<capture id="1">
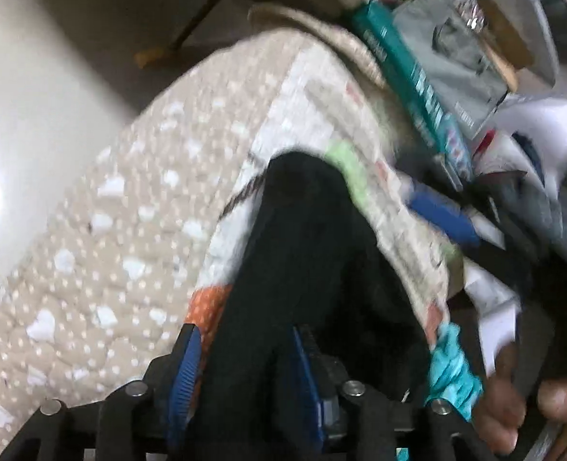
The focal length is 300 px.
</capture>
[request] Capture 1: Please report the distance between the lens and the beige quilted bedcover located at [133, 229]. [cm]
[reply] 15.0 centimeters.
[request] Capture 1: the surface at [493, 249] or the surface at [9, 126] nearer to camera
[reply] The surface at [493, 249].
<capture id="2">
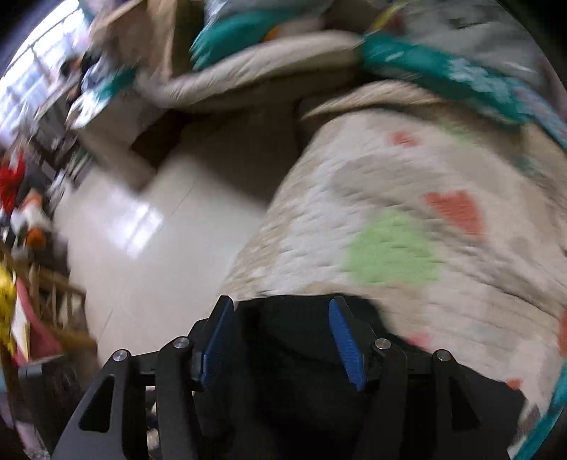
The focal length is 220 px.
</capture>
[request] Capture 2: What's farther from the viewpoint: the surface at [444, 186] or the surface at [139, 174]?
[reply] The surface at [139, 174].
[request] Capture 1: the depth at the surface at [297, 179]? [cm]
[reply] 20.4 centimeters.
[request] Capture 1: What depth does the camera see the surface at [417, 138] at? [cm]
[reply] 56.0 centimeters.
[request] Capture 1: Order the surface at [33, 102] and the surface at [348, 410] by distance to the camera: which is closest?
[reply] The surface at [348, 410].
